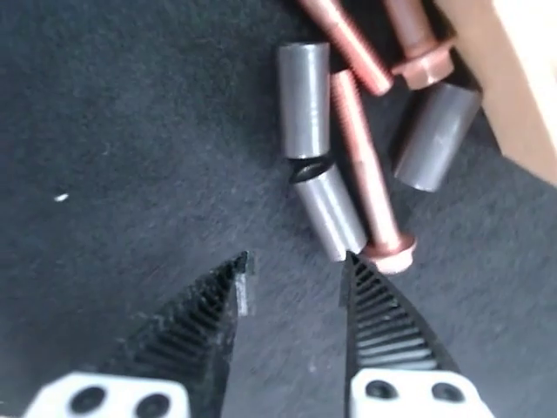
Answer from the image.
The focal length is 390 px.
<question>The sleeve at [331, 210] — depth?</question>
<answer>Close to 145 millimeters.</answer>
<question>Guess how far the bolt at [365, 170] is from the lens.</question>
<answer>143 millimeters from the camera.</answer>
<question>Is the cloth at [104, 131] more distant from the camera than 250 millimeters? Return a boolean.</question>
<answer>False</answer>
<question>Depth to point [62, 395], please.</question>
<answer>It's roughly 72 millimeters from the lens.</answer>
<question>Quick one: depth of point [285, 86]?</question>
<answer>Approximately 127 millimeters.</answer>
